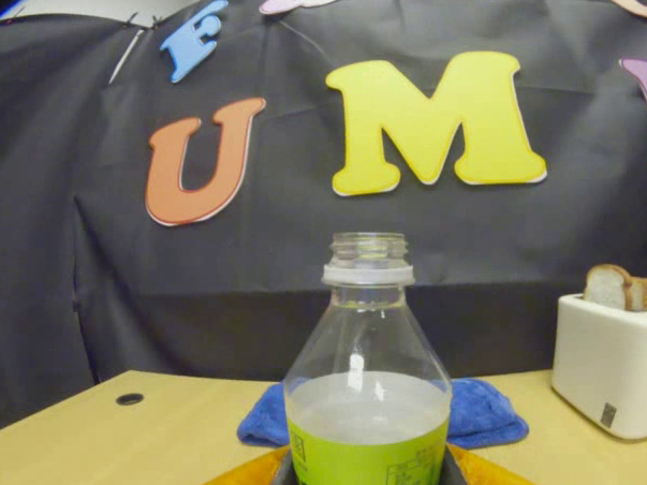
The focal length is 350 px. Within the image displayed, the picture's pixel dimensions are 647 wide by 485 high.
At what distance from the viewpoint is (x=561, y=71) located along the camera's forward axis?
44.1 centimetres

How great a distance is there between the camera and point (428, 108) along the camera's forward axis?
1.769 ft

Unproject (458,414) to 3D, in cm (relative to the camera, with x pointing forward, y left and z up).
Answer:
(32.9, -15.4, -22.4)

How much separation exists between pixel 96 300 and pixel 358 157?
0.847 m

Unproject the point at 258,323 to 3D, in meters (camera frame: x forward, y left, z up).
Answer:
(0.624, 0.126, -0.168)

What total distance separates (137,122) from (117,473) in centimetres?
96.6

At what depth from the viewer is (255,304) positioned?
2.054 ft

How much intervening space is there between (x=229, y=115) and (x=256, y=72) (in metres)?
0.137

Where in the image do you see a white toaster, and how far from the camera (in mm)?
(629, 361), 223 mm

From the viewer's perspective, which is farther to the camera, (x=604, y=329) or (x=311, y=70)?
(x=311, y=70)

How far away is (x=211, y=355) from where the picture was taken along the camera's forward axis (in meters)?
0.666

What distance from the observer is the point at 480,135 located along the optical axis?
0.499 m

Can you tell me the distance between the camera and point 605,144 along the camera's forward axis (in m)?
0.399

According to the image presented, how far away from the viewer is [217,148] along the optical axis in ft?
2.333

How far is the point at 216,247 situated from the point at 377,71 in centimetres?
50.1

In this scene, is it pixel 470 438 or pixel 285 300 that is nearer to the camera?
pixel 470 438

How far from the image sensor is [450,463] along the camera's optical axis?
9.9 cm

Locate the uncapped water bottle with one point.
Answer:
(367,442)

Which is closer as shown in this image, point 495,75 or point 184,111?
point 495,75
